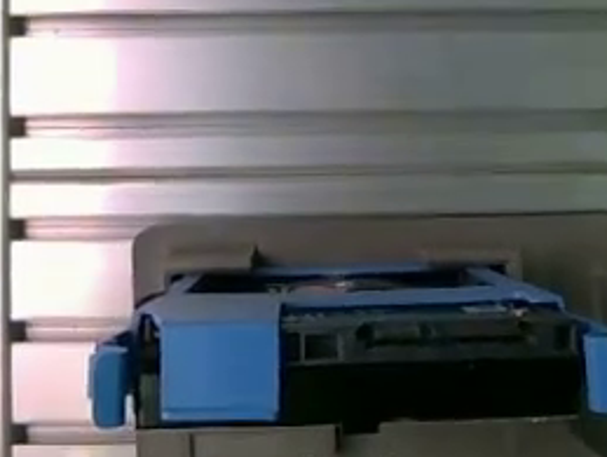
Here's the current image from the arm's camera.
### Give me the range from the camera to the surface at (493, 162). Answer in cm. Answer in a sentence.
From where the picture was taken, the surface at (493, 162) is about 36.3 cm away.

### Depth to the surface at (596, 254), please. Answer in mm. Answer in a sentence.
The surface at (596, 254) is at a depth of 360 mm.

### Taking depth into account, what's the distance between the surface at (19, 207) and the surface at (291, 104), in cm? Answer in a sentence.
The straight-line distance between the surface at (19, 207) and the surface at (291, 104) is 11.3 cm.

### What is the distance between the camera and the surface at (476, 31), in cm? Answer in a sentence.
The depth of the surface at (476, 31) is 35.9 cm.

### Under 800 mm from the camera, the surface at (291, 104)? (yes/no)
Yes

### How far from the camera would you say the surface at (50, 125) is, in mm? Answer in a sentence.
From the viewpoint of this photo, the surface at (50, 125) is 363 mm away.

